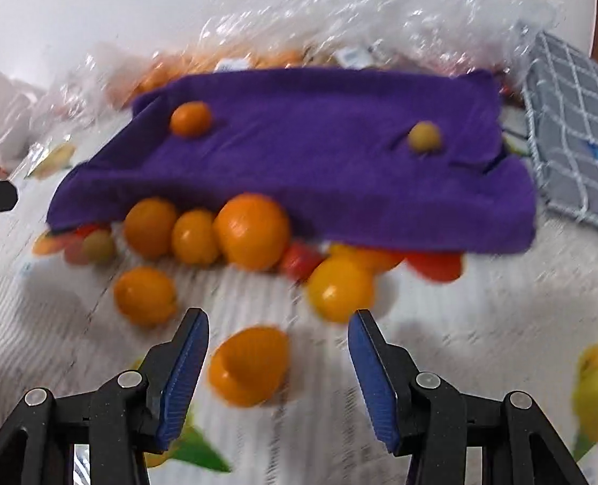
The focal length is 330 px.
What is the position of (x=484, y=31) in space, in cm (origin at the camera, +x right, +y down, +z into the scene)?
(21.3, -23.2, 26.8)

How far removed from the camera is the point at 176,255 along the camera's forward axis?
0.621 ft

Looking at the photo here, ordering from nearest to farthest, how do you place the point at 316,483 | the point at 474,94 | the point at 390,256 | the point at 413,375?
the point at 413,375 < the point at 316,483 < the point at 390,256 < the point at 474,94

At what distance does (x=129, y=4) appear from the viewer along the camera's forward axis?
15.38 inches

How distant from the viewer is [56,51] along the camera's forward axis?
44.2 cm

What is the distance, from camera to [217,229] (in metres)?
0.18

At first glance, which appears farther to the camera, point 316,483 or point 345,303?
point 345,303

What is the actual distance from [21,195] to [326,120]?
357 millimetres

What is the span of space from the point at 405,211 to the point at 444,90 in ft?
0.66

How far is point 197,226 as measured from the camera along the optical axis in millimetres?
184

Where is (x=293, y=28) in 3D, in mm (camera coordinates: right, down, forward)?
(-3, -289, 377)

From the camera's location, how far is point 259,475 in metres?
0.12

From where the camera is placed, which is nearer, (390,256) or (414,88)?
(390,256)

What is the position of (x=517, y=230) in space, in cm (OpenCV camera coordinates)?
(13.0, -0.6, 16.5)

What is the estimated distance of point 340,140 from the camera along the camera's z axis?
0.27 meters

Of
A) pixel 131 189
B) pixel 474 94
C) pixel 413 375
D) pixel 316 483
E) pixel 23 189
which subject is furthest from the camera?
pixel 23 189

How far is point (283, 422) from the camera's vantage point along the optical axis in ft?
0.44

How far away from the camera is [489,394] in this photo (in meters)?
0.13

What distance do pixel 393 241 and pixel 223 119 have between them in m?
0.23

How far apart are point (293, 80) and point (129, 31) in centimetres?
35.6

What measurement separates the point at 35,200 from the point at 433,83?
44.2 cm

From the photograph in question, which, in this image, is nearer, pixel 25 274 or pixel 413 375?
pixel 413 375

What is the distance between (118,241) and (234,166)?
11.0 centimetres
